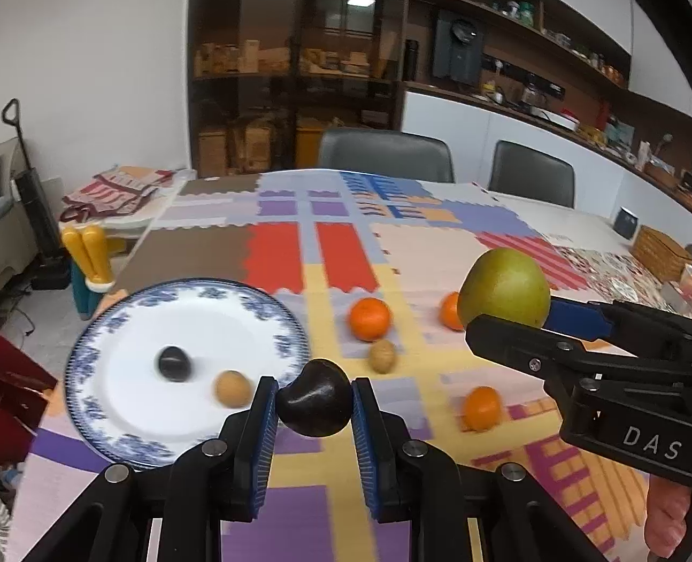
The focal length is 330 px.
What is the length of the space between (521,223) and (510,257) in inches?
23.59

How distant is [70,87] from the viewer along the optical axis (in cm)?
101.0

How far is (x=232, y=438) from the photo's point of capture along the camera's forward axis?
0.253ft

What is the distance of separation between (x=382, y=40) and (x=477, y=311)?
4.484 ft

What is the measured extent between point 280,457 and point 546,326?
19.0 cm

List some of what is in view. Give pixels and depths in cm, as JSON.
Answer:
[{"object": "kiwi", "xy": [381, 355], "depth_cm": 26.7}, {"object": "blue-rimmed plate", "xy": [93, 367], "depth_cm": 21.5}]

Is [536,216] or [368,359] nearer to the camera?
[368,359]

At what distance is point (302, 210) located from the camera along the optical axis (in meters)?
0.54

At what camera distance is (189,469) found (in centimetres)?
6.0

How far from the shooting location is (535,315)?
0.14 meters

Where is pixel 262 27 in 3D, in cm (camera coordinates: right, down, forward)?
(-29.8, -103.3, 100.2)

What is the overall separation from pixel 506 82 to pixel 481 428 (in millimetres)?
1920

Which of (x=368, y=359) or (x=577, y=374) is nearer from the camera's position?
(x=577, y=374)

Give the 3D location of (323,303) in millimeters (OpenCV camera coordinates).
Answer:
(-24, 24, 345)

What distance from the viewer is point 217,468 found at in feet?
0.21

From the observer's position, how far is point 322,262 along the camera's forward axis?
16.18 inches

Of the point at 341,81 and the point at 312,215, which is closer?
the point at 312,215

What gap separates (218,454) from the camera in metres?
0.07
